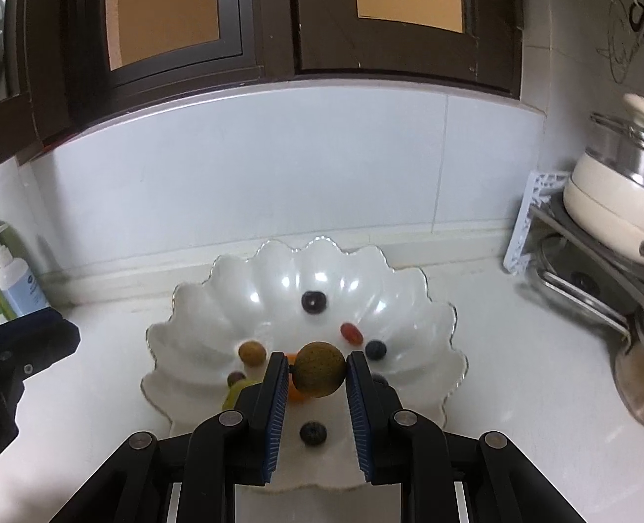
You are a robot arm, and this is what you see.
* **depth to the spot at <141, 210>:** 33.9 cm.
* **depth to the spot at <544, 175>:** 30.9 cm.
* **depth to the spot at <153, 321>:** 35.3 cm.
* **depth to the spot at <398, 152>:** 34.8 cm.
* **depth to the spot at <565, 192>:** 30.0 cm.
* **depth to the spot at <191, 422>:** 20.4 cm.
